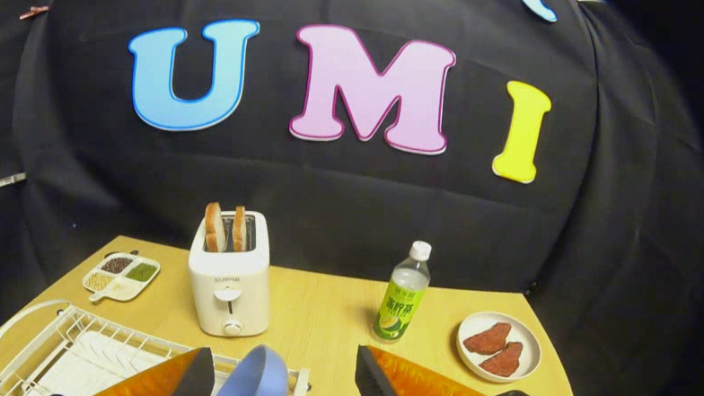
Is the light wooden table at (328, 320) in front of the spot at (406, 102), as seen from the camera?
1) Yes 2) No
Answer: 1
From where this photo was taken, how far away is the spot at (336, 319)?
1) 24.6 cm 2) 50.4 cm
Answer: 2
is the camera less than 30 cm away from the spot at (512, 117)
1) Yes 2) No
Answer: 2
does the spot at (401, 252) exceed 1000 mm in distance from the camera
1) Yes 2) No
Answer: 2
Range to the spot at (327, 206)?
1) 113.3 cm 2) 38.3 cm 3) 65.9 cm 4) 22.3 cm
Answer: 3
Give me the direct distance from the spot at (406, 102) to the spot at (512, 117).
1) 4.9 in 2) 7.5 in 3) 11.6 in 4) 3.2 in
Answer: 3
